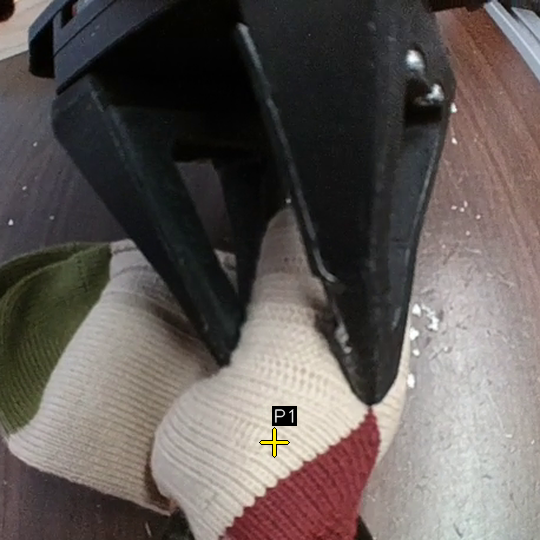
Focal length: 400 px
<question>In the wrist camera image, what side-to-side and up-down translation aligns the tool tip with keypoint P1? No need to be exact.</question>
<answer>Approximately 0 cm to the right and 4 cm up.</answer>
